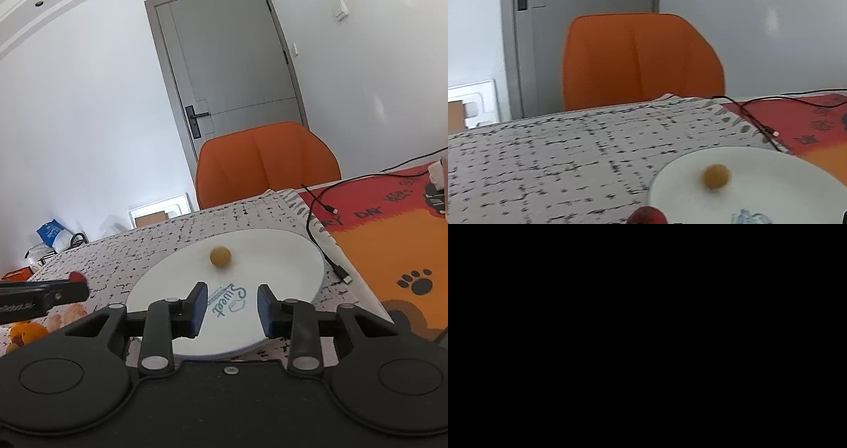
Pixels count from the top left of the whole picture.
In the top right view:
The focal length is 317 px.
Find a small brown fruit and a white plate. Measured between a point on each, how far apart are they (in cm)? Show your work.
Small brown fruit: pixel (716, 176), depth ~ 32.2 cm
White plate: pixel (814, 187), depth ~ 30.6 cm
Offset in the image plane ~ 10.8 cm
Depth offset = 32.2 - 30.6 = 1.6 cm
Straight-line distance = sqrt(offset in the image plane**2 + depth offset**2) = sqrt(10.8**2 + 1.6**2) = 10.9 cm
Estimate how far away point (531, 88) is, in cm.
161.2
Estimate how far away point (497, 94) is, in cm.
154.5
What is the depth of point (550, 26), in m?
1.515
